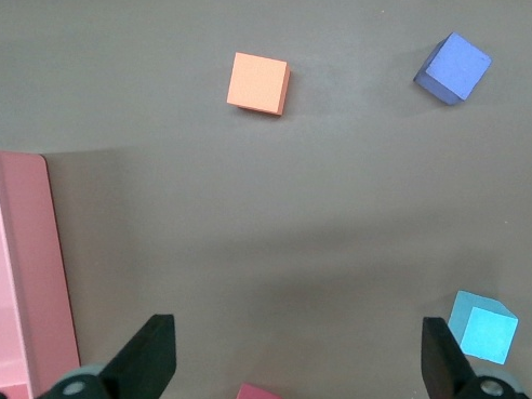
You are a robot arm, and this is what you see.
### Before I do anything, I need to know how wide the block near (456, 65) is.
63 mm

